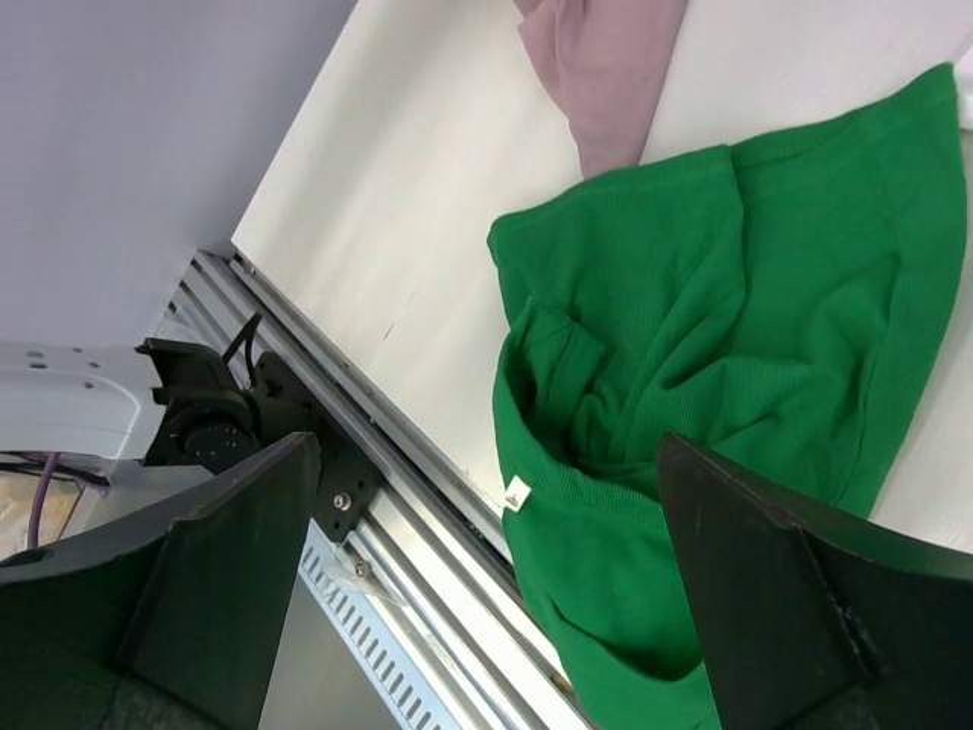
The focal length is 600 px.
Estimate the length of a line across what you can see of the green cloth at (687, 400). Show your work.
True span ≈ 20.7 cm
Edges: (494, 406), (920, 394)
Span in the image = √((920 - 494)² + (406 - 394)²) = 426 px
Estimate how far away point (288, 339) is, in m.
0.573
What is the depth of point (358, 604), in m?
0.455
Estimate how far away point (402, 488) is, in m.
0.452
